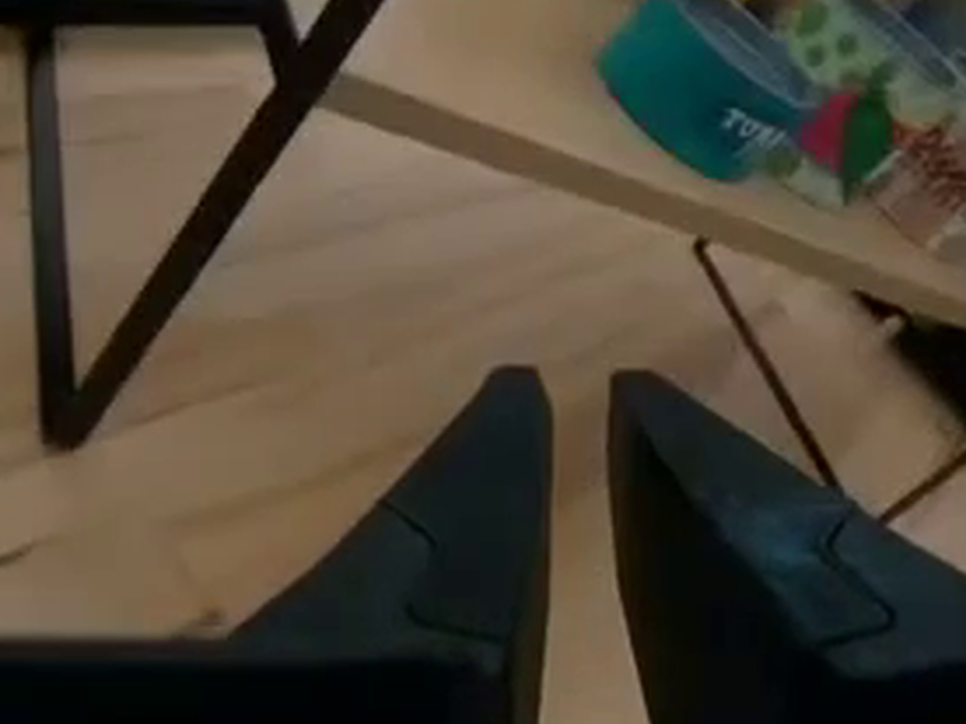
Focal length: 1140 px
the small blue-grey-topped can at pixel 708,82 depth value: 13 inches
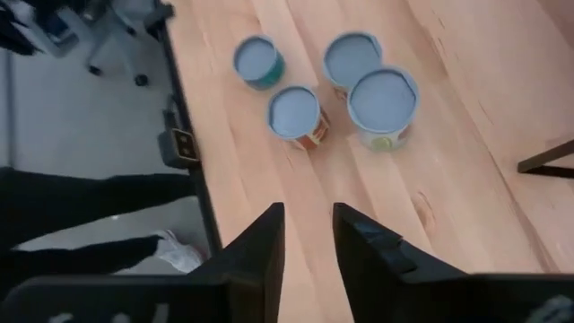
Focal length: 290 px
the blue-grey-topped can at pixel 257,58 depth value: 15 inches
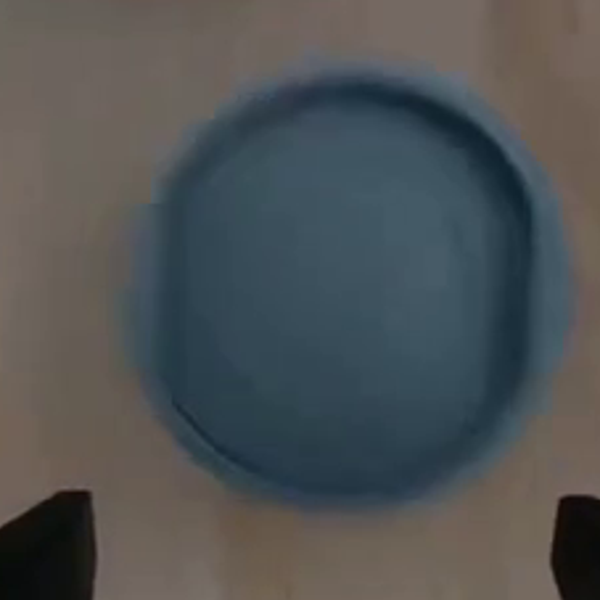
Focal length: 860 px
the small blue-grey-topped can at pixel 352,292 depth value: 5 inches
